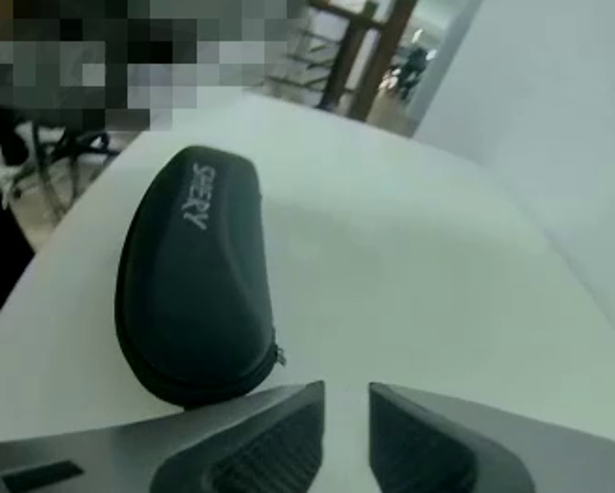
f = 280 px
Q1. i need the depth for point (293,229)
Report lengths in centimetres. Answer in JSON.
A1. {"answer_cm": 24.4}

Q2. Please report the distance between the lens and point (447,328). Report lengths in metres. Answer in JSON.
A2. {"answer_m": 0.200}

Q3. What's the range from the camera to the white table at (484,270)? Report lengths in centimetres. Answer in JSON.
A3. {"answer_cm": 26.7}

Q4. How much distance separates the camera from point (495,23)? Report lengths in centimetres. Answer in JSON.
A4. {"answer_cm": 53.8}

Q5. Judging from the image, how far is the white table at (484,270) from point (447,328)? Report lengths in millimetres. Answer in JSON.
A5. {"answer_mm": 113}

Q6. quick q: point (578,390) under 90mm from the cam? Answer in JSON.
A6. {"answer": false}

